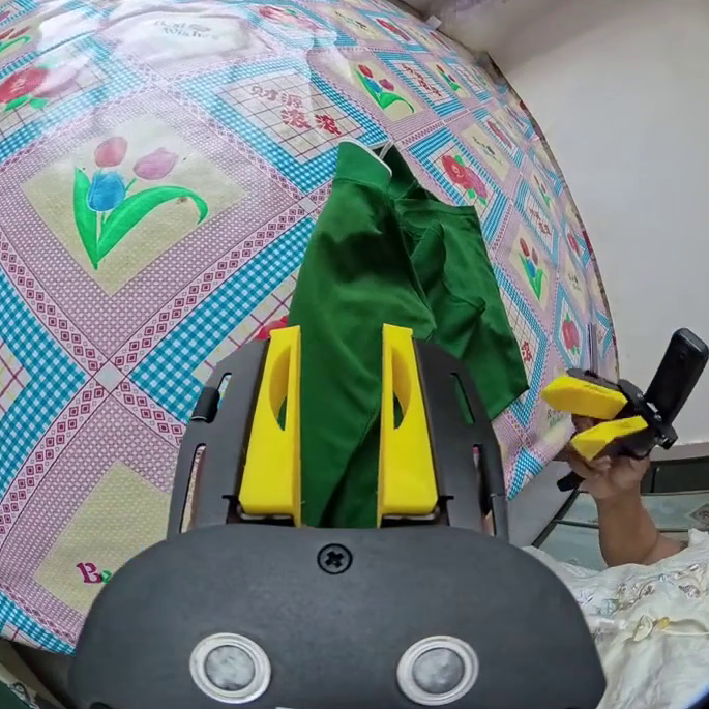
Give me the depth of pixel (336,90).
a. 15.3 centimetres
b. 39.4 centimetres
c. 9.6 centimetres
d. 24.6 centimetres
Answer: b
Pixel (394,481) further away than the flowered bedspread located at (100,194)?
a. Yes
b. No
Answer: b
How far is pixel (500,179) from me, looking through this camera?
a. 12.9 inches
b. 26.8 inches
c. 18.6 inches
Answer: b
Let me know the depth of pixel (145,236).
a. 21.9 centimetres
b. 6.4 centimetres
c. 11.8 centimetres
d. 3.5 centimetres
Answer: a
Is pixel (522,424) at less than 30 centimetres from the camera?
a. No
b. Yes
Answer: a
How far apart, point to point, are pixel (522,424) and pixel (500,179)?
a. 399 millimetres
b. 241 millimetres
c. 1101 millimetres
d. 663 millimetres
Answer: d
